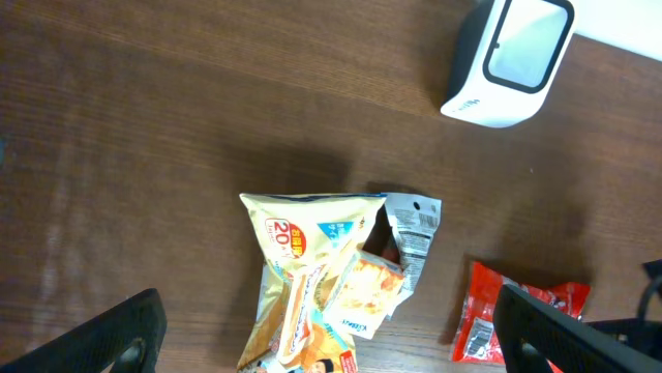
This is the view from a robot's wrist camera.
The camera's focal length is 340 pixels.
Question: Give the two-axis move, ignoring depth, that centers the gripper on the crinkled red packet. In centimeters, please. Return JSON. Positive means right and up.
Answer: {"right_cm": 16.8, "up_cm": -26.5}

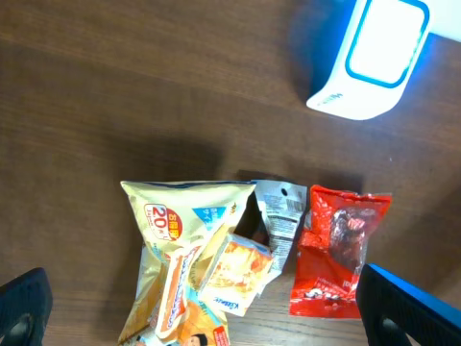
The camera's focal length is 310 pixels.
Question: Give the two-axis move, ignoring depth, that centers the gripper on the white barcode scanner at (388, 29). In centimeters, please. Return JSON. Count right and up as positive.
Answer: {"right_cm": 18.7, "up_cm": 6.6}

